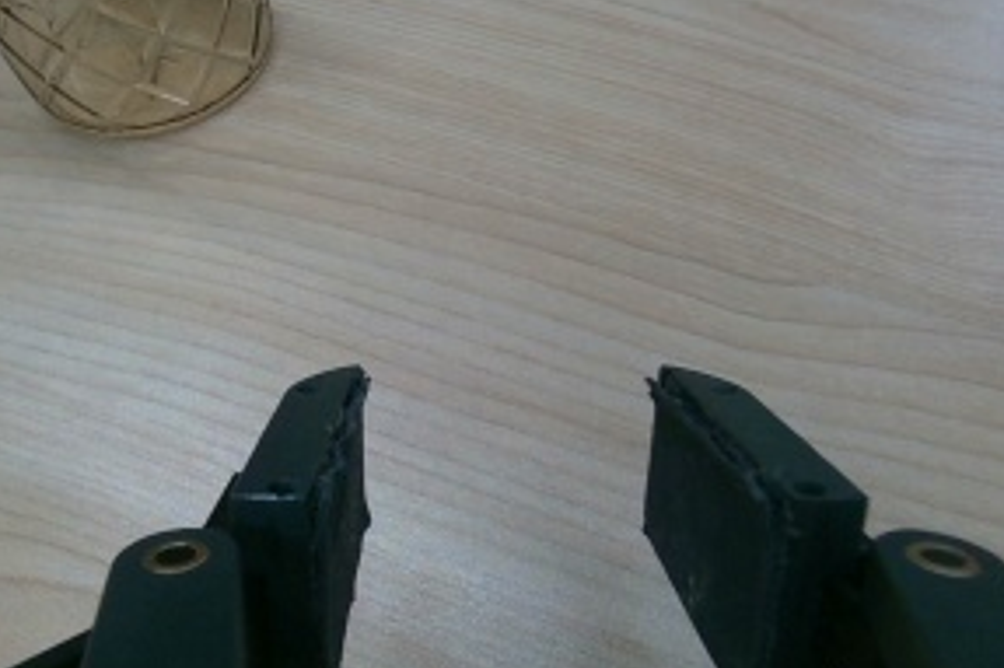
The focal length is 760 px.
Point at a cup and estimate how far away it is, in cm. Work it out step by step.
Pixel: (131, 36)
Endpoints: (1, 47), (267, 47)
Span in pixels = 267 - 1 = 266 px
Actual span ~ 6.5 cm
Distance from the camera = focal length * actual span / span in pixels = 760 * 6.5 / 266 = 18.6 cm
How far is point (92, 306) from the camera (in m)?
0.174
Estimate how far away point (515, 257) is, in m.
0.174
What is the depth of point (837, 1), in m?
0.215
